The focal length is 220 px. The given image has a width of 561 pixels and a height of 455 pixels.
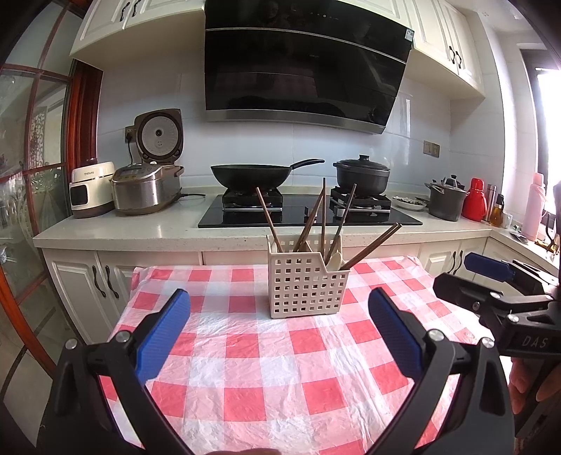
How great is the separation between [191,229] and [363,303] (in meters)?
0.492

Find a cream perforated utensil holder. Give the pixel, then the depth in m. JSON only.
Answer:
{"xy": [306, 285], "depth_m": 0.373}

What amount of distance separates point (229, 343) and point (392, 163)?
1.291 metres

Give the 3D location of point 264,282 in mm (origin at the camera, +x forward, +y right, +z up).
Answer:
(519, -37, -128)

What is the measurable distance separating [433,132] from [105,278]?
1947 millimetres

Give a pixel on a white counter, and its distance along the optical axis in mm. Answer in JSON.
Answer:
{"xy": [140, 232], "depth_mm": 540}

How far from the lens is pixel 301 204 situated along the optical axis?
34.07 inches

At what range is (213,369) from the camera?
0.898 feet

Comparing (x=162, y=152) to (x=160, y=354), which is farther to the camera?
(x=162, y=152)

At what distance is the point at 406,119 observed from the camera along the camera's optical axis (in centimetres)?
106.4

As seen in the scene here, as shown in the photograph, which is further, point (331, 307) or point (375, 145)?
point (375, 145)

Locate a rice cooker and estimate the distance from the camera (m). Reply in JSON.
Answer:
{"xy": [147, 186], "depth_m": 0.663}

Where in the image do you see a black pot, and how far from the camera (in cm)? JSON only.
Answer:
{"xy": [361, 175], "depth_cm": 76.5}

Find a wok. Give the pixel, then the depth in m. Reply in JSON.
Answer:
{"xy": [250, 175], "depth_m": 0.686}

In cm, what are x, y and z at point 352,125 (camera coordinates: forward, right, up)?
(95.7, 36.5, 53.1)

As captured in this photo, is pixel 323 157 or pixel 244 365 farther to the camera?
pixel 323 157

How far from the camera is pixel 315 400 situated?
0.756ft

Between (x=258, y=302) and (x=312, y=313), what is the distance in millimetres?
119

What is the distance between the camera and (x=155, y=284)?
1.533 ft

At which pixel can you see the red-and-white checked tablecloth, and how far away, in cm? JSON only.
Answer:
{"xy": [266, 354], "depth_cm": 31.4}

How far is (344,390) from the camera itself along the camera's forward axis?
0.243 metres

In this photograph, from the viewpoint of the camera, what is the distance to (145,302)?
0.403 metres

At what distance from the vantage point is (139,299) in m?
0.407
